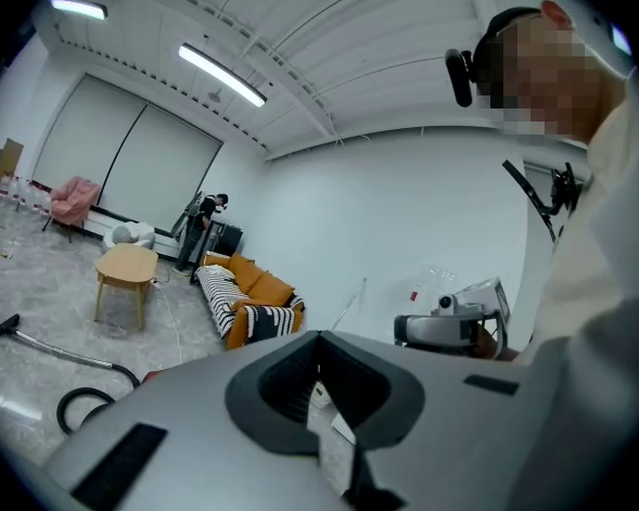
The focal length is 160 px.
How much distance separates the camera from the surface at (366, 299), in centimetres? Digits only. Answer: 132
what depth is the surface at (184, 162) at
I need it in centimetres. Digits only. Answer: 230
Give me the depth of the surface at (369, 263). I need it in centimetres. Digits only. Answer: 139
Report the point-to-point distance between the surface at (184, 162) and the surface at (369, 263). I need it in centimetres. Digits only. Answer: 361
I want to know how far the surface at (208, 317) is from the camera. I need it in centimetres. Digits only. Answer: 161
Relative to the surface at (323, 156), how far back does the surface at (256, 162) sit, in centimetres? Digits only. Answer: 99
